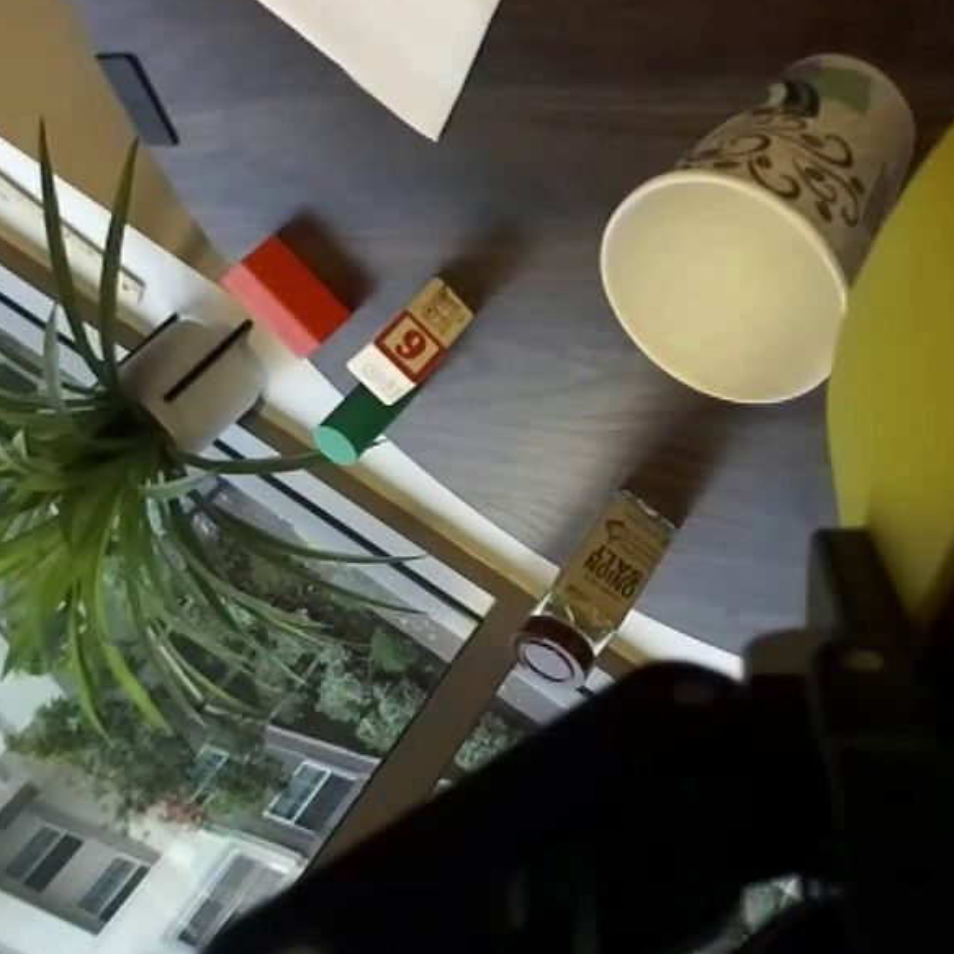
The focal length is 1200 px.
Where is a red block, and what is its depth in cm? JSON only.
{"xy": [274, 282], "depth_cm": 64.6}
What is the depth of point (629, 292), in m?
0.407
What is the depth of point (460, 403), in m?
0.687
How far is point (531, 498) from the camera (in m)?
0.721
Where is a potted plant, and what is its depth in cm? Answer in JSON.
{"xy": [84, 519], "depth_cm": 93.5}
